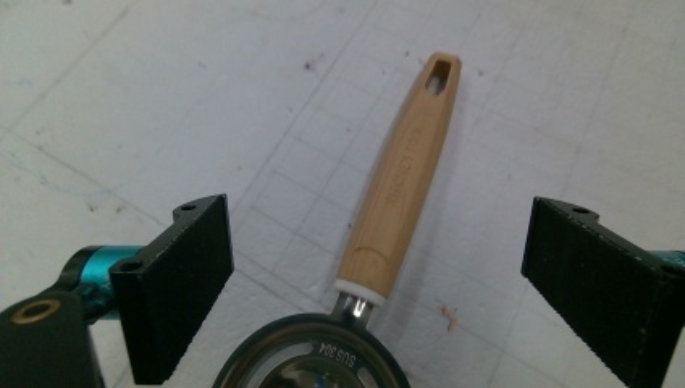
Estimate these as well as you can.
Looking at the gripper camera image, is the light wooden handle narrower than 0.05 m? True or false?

True.

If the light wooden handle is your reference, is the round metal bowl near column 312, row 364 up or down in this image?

down

